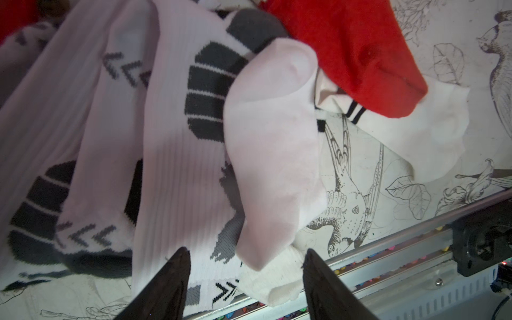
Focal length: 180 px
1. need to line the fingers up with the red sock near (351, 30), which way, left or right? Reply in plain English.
Easy: right.
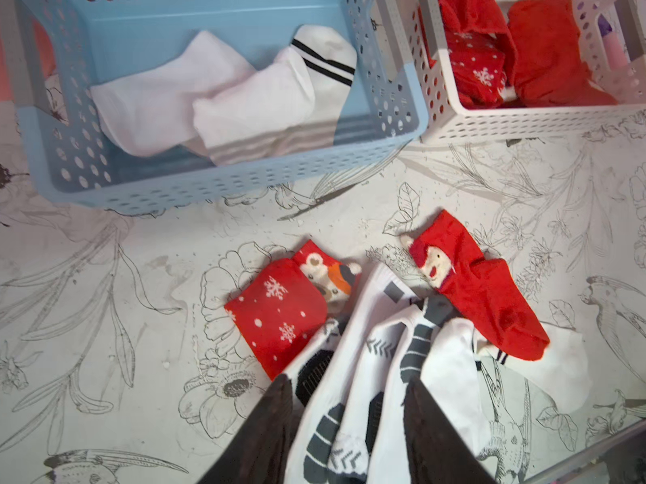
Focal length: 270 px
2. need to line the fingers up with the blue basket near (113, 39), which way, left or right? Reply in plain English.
Easy: left.
